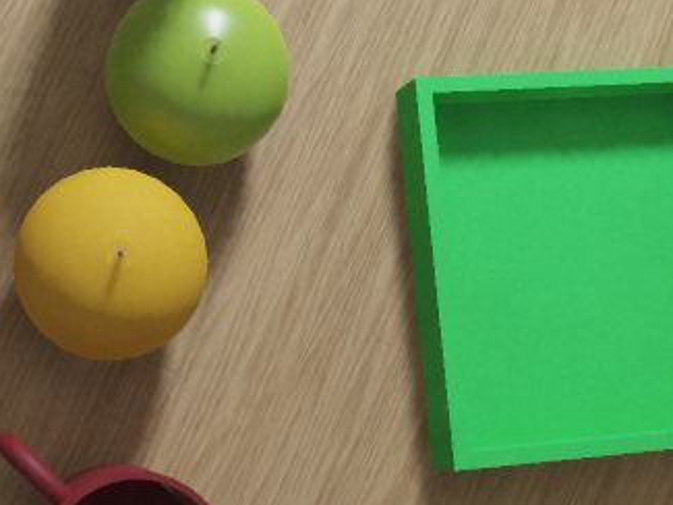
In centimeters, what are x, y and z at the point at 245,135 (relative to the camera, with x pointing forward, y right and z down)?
(56.6, -3.9, -5.0)

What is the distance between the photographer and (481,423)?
2.091 ft

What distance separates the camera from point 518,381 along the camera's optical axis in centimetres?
64.5

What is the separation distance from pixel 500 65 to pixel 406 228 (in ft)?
0.318

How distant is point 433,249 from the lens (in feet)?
2.012

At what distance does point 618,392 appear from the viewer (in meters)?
0.658

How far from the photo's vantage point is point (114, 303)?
526 millimetres

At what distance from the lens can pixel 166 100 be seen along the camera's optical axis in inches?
21.54

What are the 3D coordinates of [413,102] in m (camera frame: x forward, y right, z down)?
(0.626, 0.036, -0.071)

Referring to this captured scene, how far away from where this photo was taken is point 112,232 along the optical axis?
526mm

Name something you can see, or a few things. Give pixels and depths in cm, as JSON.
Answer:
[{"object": "tray", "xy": [584, 263], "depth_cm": 66.2}]

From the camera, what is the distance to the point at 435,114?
0.649m
